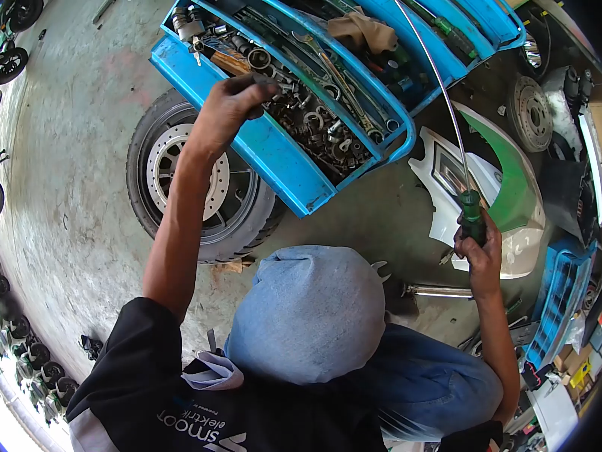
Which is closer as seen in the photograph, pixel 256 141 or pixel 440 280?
pixel 256 141

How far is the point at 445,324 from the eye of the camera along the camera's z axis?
597mm

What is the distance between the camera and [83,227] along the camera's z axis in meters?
0.636

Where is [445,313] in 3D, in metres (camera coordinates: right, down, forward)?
(0.456, 0.268, 0.583)

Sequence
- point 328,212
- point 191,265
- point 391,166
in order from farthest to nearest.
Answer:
point 328,212, point 391,166, point 191,265

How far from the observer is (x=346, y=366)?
16.5cm

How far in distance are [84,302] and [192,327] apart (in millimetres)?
783

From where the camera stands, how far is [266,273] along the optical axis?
0.213m

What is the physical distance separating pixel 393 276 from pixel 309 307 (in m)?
0.459

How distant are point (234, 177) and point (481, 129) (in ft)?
1.881

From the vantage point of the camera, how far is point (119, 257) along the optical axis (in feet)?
2.119

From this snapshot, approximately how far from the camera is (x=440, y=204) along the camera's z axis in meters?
0.472

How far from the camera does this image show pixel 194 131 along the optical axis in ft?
0.782

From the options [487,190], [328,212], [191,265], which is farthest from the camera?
[328,212]

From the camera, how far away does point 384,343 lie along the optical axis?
1.372ft

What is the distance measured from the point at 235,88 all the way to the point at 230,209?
32.2 cm

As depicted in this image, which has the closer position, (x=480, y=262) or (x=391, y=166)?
(x=480, y=262)

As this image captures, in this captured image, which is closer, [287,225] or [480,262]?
[480,262]

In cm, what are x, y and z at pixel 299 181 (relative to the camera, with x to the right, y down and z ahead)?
(-0.3, -7.9, 40.6)

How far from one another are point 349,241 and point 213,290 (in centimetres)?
41.0

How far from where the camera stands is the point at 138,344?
0.192 m

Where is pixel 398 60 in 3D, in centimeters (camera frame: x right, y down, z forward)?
(22.2, -35.8, 37.7)

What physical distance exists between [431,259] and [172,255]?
595 millimetres
